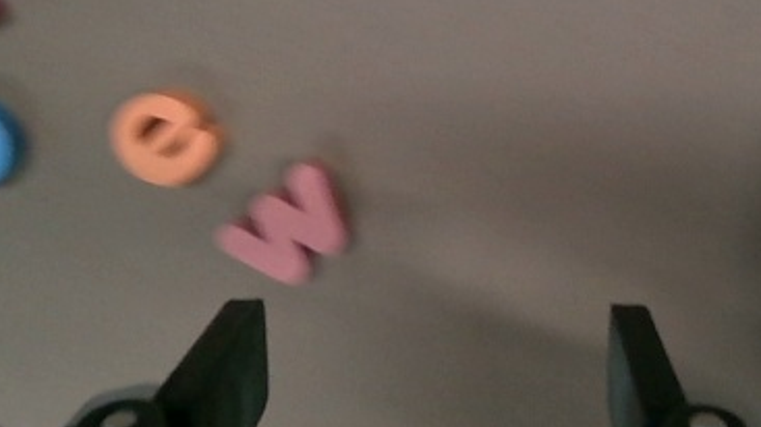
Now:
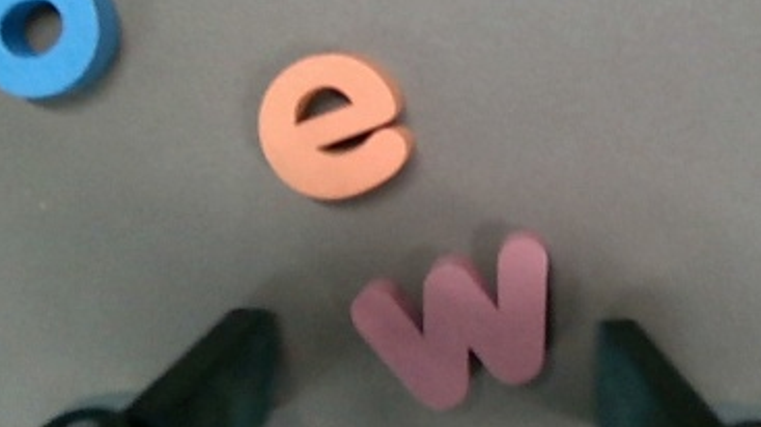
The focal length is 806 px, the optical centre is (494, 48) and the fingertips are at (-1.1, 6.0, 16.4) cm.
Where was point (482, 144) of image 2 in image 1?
[263, 117]
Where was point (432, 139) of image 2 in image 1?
[234, 125]
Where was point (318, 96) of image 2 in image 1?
[148, 124]
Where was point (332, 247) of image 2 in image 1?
[196, 210]
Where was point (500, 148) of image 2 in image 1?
[275, 115]
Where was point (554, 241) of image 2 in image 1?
[333, 161]
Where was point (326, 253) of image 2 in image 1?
[194, 215]
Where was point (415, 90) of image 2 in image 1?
[214, 98]
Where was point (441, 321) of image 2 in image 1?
[273, 231]
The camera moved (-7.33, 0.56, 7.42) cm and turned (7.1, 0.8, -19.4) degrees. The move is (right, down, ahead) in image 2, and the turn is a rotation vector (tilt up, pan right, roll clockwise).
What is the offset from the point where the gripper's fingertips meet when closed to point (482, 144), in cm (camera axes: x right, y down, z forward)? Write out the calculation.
Match in image 1: (263, 117)
Lens distortion: small
With the camera's turn undone = (263, 117) rotated by (-7.1, -0.8, 19.4) degrees = (221, 133)
Shift in x = 221 - 482 = -261 px
Pixels from centre = 221 - 494 = -273 px
Depth = (focal length * move right - pixels from centre * move ahead) / shift = (806 * (-7.33) - (-273) * 7.42) / (-261) = (-5907.98 - (-2025.66)) / (-261) = -3882.32 / (-261) = 14.9 cm
Right of the camera = (x - centre x) * depth / focal length = (482 - 494) * 14.9 / 806 = -0.2 cm
Down from the camera = (y - centre y) * depth / focal length = (144 - 48) * 14.9 / 806 = 1.8 cm
From the fingertips = (right, down, depth) - fingertips = (-0.2, 1.8, 14.9) - (-1.1, 6.0, 16.4) = (0.9, -4.2, -1.5) cm
Between the fingers? no
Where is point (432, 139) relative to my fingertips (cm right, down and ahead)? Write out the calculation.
Match in image 1: (234, 125)
Lens distortion: small
With the camera's turn undone = (234, 125) rotated by (-7.1, -0.8, 19.4) degrees = (190, 131)
Shift in x = 190 - 432 = -242 px
Pixels from centre = 190 - 494 = -304 px
Depth = (focal length * move right - pixels from centre * move ahead) / shift = (806 * (-7.33) - (-304) * 7.42) / (-242) = (-5907.98 - (-2255.68)) / (-242) = -3652.3 / (-242) = 15.1 cm
Right of the camera = (x - centre x) * depth / focal length = (432 - 494) * 15.1 / 806 = -1.2 cm
Down from the camera = (y - centre y) * depth / focal length = (139 - 48) * 15.1 / 806 = 1.7 cm
From the fingertips = (right, down, depth) - fingertips = (-1.2, 1.7, 15.1) - (-1.1, 6.0, 16.4) = (-0.1, -4.3, -1.3) cm
Between the fingers? no
